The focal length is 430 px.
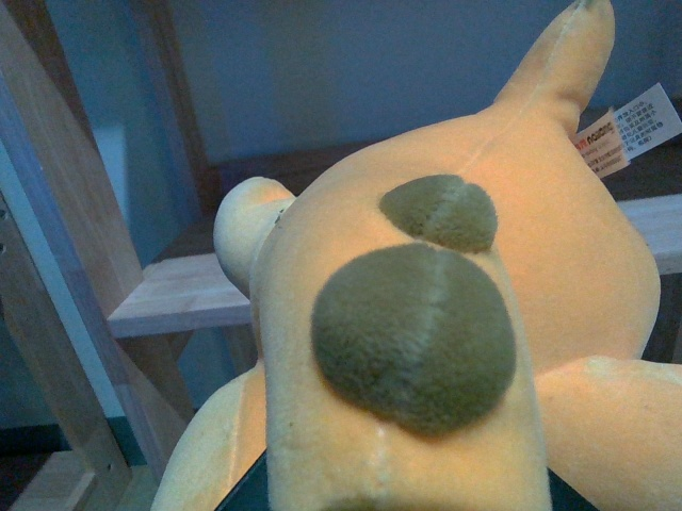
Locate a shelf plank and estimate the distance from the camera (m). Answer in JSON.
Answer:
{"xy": [182, 293], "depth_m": 0.330}

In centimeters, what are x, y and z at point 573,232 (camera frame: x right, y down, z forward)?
(6.4, -0.8, 11.6)

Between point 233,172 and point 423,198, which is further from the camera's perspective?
point 233,172

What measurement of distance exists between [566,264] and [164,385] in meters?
0.356

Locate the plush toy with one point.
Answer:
(448, 320)

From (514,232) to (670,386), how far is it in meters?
0.051

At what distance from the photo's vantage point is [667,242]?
0.963ft

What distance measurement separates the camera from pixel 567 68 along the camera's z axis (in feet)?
0.485

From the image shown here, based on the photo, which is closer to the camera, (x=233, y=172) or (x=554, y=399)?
(x=554, y=399)

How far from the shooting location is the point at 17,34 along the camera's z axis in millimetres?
256

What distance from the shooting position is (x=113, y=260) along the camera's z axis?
0.326 meters

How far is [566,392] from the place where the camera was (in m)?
0.102

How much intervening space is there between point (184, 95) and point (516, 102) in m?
0.482

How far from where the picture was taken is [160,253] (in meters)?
0.434

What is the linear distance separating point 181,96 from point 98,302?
1.044 ft

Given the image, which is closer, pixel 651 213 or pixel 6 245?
pixel 651 213

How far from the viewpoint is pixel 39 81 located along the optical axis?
269mm

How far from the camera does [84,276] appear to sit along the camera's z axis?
296mm

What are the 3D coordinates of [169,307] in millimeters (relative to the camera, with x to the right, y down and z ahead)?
(-126, 35, 312)
